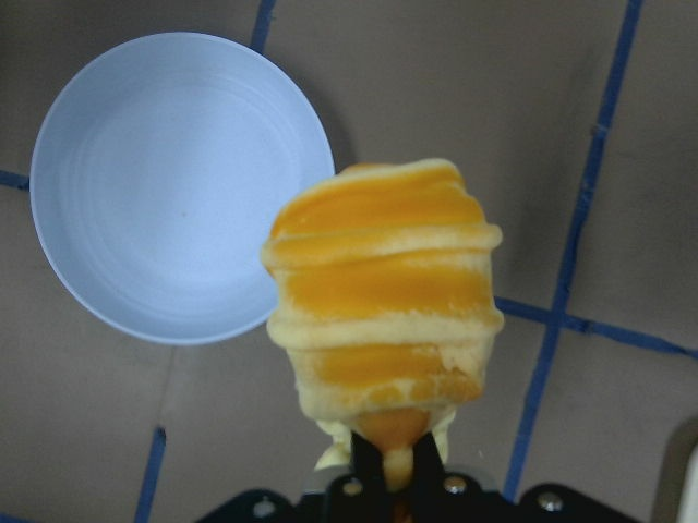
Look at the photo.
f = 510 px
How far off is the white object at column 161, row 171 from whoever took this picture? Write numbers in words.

three hundred fifty-four millimetres

